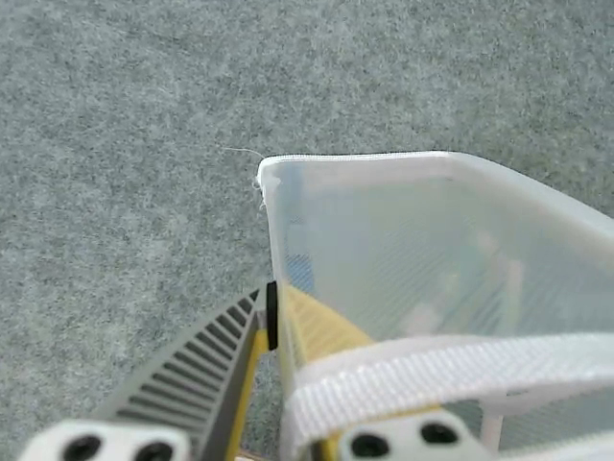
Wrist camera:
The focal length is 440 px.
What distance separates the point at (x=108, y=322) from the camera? 25.2 cm
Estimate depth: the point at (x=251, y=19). 25.8 cm
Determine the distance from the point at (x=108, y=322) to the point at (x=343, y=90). 19.4 cm
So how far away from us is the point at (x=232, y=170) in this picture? 25.9 cm
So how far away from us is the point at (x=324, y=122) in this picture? 26.5 cm
